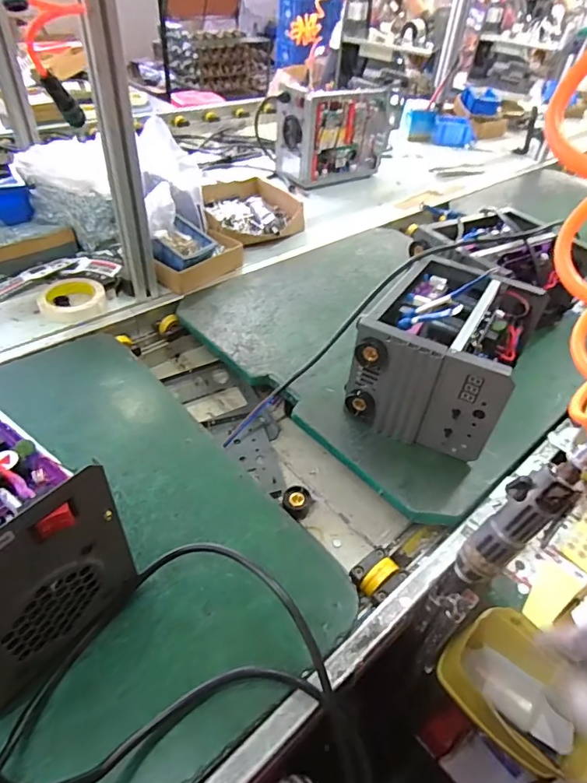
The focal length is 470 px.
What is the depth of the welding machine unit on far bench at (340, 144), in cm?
128.4
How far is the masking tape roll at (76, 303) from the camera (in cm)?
80.2
